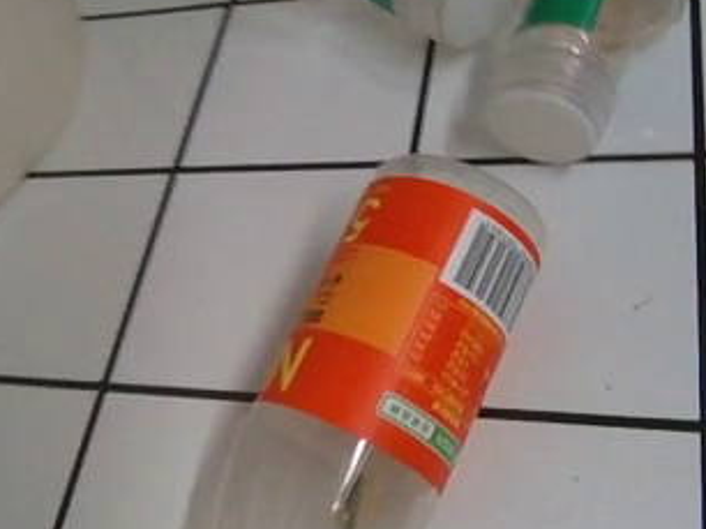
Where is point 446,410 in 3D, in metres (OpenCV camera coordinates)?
(0.024, 0.038, 0.243)

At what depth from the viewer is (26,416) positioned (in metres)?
0.33

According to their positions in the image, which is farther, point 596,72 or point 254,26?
point 254,26

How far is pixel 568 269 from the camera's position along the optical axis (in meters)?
0.31

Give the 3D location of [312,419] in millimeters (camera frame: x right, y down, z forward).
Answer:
(-11, 40, 235)

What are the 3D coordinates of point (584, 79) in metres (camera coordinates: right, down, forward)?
(0.074, -0.060, 0.303)

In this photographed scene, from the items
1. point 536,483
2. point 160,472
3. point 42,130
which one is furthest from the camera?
point 42,130

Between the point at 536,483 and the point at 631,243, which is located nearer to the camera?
the point at 536,483

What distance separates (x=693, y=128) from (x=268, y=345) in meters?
0.17

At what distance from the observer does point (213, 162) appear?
0.38 metres

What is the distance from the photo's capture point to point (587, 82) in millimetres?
303

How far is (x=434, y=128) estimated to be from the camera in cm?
35.6

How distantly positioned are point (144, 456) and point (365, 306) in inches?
4.32

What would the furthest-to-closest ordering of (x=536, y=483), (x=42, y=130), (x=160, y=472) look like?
(x=42, y=130) → (x=160, y=472) → (x=536, y=483)

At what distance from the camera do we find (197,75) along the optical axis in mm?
407

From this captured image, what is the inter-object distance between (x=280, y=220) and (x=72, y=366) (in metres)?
0.10

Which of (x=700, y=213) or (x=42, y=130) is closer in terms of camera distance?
(x=700, y=213)

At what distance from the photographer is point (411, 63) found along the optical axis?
379mm

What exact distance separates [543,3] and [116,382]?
199 mm

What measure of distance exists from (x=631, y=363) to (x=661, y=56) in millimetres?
129

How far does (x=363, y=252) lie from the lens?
255 mm

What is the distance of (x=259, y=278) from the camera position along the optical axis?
0.34 m

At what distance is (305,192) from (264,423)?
13.0 cm
